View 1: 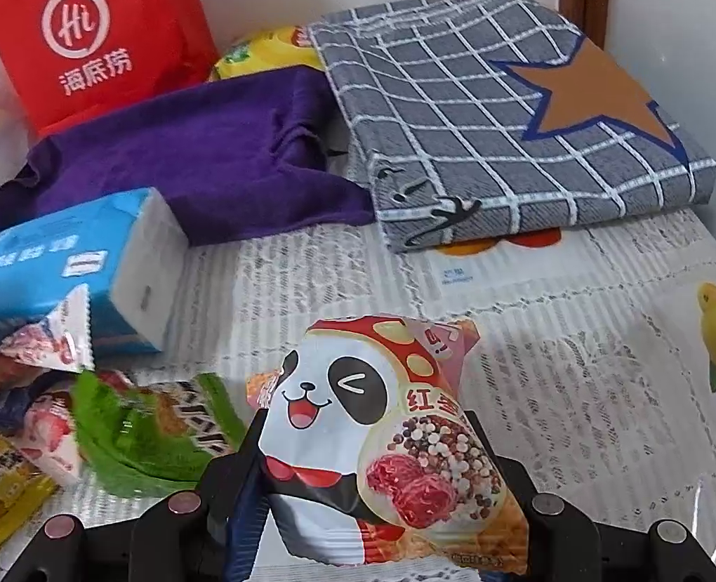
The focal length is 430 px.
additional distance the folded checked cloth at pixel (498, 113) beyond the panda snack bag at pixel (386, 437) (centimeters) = 21.9
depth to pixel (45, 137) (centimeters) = 38.4
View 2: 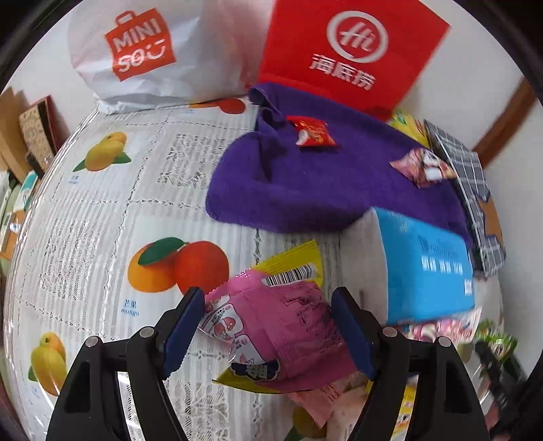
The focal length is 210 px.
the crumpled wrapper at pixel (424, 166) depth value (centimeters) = 22.0
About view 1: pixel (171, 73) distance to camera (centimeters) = 37.1
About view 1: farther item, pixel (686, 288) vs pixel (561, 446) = pixel (686, 288)
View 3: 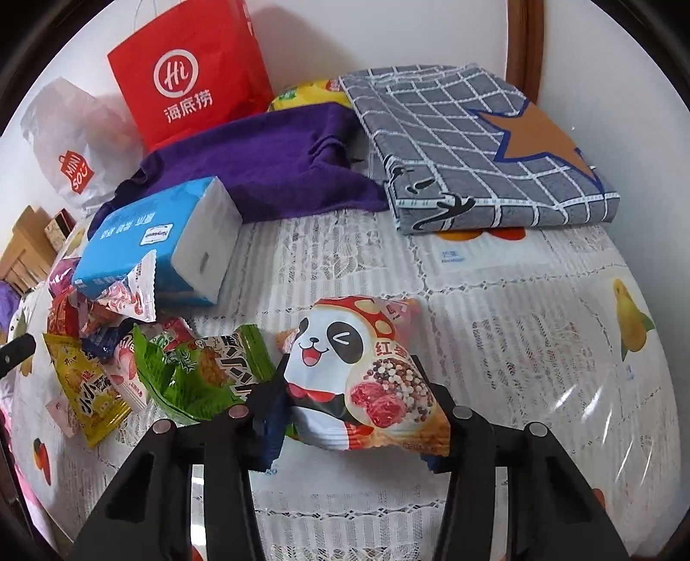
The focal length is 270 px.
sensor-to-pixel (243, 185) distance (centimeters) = 18.4
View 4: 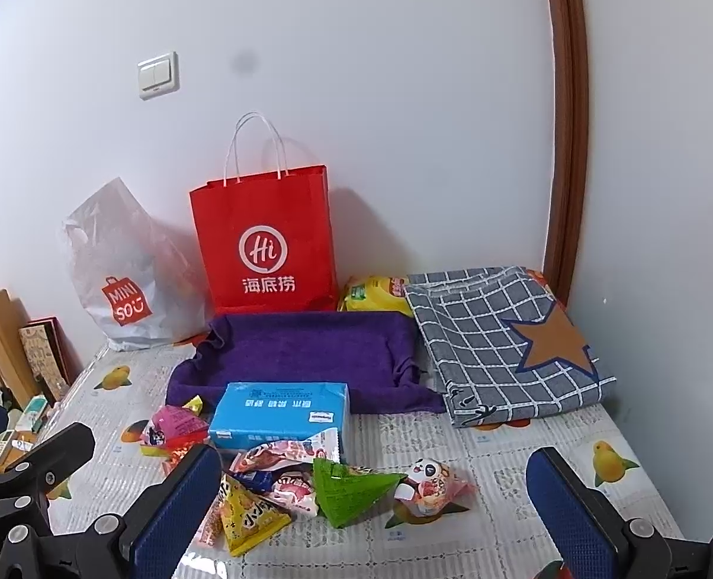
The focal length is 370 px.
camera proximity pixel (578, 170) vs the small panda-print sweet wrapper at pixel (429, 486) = small panda-print sweet wrapper at pixel (429, 486)
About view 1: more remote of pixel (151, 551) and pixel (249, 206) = pixel (249, 206)
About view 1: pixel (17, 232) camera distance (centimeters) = 21.9
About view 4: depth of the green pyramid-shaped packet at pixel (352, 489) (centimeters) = 29.3
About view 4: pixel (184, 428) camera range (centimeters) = 36.9
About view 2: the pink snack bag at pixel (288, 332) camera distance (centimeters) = 9.5
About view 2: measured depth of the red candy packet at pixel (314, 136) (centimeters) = 21.6
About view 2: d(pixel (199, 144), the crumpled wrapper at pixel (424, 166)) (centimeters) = 29.5
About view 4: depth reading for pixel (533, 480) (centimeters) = 9.3
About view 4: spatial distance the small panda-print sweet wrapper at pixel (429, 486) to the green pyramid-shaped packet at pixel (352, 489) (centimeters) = 7.0
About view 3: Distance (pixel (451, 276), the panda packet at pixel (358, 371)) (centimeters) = 10.7
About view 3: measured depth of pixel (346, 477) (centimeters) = 10.3
